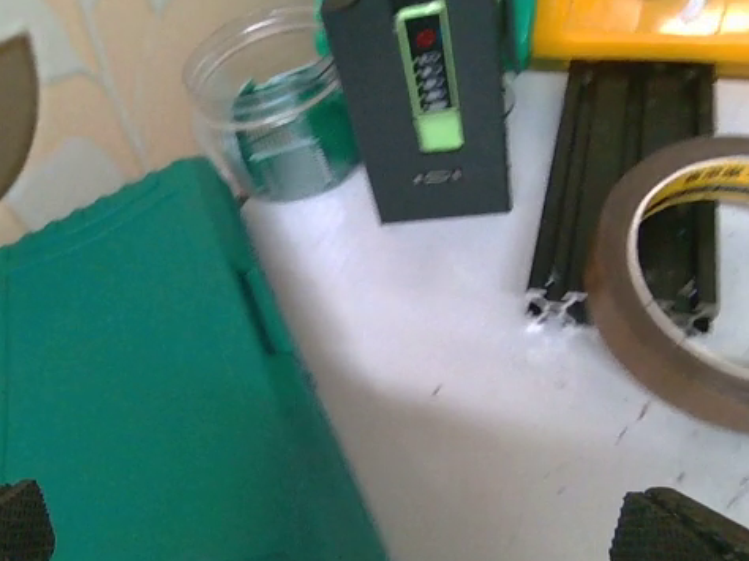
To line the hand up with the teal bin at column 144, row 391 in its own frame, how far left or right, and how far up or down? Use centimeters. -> 6.3 centimeters to the left; 3.9 centimeters down.
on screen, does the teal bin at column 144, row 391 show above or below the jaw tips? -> Above.
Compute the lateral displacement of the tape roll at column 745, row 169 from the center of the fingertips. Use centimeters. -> 13.4 centimeters to the right.
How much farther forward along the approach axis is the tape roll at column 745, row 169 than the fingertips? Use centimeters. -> About 13.1 centimeters.
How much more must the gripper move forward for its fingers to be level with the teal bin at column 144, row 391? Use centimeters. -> About 9.6 centimeters.
